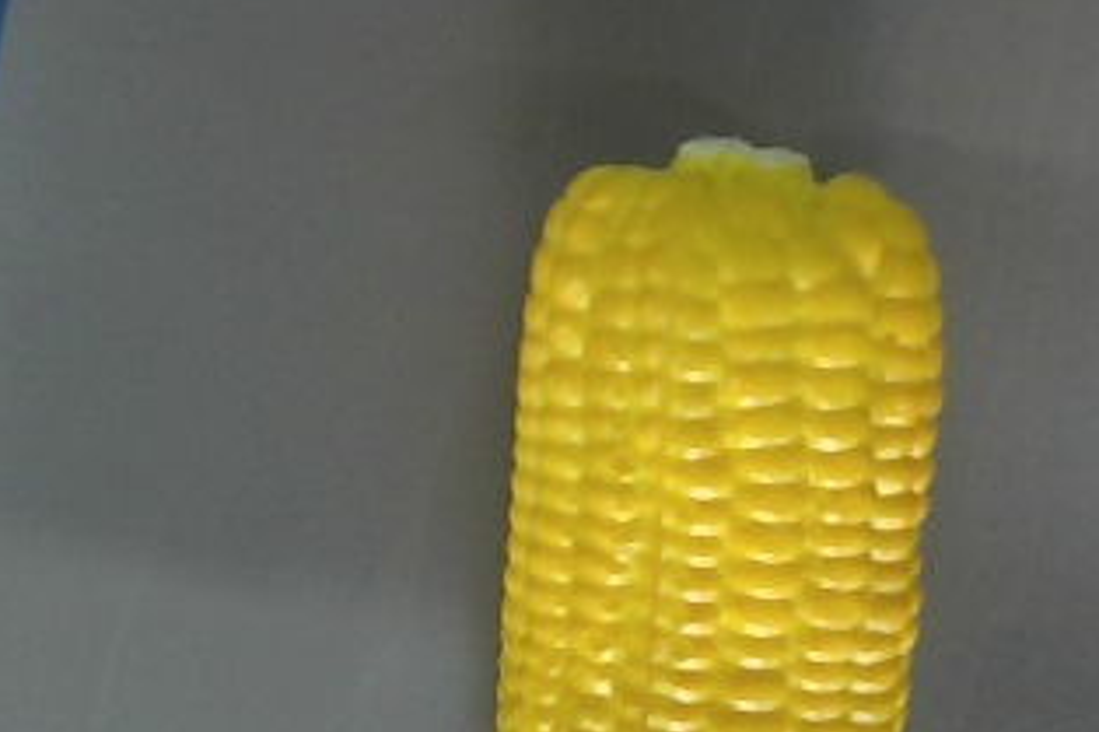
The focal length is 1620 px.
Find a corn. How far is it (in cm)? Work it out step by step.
Location: (733, 313)
Endpoints: (501, 644), (909, 671)
Apparent span = √((909 − 501)² + (671 − 644)²) = 409 px
Physical span ≈ 4.8 cm
Depth = focal length × physical span / apparent span = 1620 × 4.8 / 409 = 19.0 cm
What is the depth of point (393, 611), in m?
0.225
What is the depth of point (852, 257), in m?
0.179
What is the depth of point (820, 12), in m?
0.218
